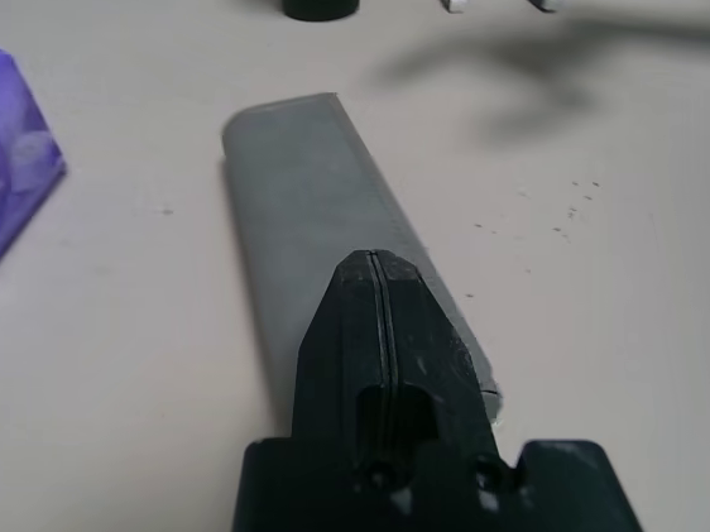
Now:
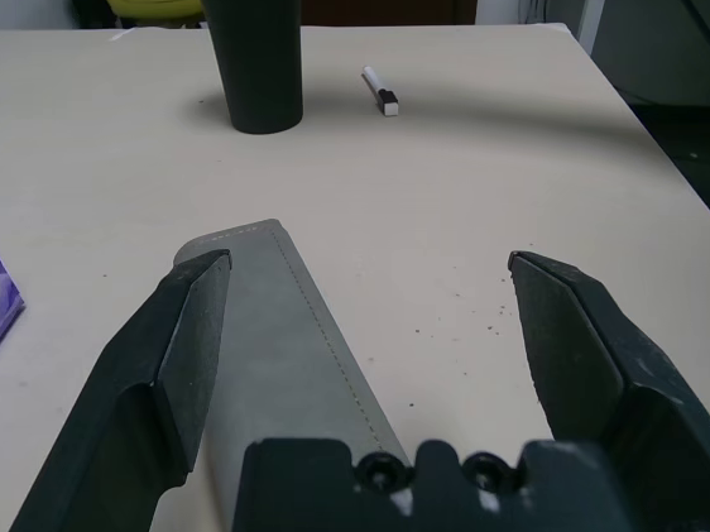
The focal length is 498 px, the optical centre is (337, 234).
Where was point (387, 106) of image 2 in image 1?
[452, 1]
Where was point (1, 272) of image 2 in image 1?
[44, 129]
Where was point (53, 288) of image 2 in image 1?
[96, 156]
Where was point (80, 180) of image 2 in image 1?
[123, 54]
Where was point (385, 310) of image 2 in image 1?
[444, 202]
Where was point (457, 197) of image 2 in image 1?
[527, 98]
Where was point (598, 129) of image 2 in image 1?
[691, 39]
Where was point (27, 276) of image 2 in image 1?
[71, 142]
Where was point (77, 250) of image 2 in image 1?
[120, 122]
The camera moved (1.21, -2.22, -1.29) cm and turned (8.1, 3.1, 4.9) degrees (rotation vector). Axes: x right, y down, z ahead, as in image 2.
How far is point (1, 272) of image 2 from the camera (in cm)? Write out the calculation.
Match in image 1: (44, 129)
Lens distortion: small
With the camera's turn undone = (44, 129) rotated by (-8.1, -3.1, -4.9) degrees = (7, 225)
Disparity in y = 225 - 272 = -47 px
Pixels from centre = 225 - 234 = -9 px
Depth = (focal length × move down - pixels from centre × move ahead) / disparity = (498 × (-2.22) - (-9) × (-1.29)) / (-47) = (-1105.56 - 11.61) / (-47) = -1117.17 / (-47) = 23.8 cm
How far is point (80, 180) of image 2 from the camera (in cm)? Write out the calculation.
Match in image 1: (123, 54)
Lens distortion: small
With the camera's turn undone = (123, 54) rotated by (-8.1, -3.1, -4.9) degrees = (87, 146)
Disparity in y = 146 - 180 = -34 px
Pixels from centre = 146 - 234 = -88 px
Depth = (focal length × move down - pixels from centre × move ahead) / disparity = (498 × (-2.22) - (-88) × (-1.29)) / (-34) = (-1105.56 - 113.52) / (-34) = -1219.08 / (-34) = 35.9 cm
